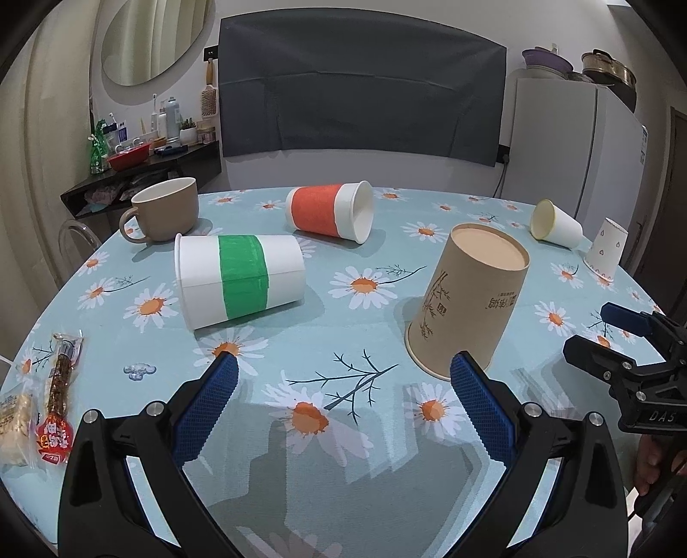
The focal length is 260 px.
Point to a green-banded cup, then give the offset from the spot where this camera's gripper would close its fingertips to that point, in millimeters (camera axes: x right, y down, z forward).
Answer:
(241, 279), offset (-66, -35, 33)

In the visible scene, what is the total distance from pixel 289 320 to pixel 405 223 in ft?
0.78

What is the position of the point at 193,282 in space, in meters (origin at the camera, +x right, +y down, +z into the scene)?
(-0.092, 0.001, 0.145)

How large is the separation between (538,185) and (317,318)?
43.12 inches

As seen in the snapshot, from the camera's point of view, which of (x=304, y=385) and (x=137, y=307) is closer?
(x=304, y=385)

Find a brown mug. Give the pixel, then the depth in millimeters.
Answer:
(165, 208), 268 millimeters

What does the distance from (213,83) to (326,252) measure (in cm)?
95.6

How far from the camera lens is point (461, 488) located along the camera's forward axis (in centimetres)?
9.8

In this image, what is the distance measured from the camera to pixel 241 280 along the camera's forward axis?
0.538 ft

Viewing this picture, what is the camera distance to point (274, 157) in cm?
92.2

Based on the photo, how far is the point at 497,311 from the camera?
0.13 meters

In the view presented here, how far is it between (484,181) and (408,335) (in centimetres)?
115.0

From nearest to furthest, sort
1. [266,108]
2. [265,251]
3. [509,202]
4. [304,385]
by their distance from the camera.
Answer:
[304,385], [265,251], [509,202], [266,108]

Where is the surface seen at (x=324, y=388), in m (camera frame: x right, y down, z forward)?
(-0.011, 0.067, 0.154)

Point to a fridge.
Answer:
(580, 146)

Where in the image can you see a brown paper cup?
(468, 296)

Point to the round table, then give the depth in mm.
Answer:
[326,344], 184 mm

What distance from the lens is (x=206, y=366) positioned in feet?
0.52

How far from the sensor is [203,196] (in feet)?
1.50

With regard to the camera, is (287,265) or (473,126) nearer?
(287,265)

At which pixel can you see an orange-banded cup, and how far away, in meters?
(331,210), 0.272 meters

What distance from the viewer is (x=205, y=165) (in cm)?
77.4

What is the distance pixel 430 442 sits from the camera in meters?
0.12
